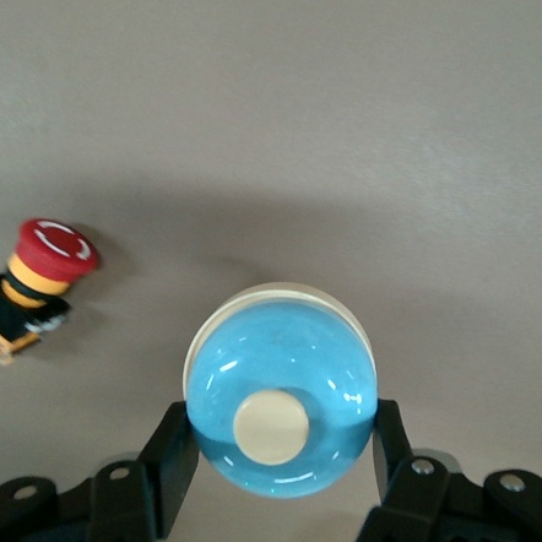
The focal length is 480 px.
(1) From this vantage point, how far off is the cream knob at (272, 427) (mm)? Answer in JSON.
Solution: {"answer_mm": 125}
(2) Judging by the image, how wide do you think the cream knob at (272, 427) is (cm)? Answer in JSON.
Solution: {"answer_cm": 2.0}
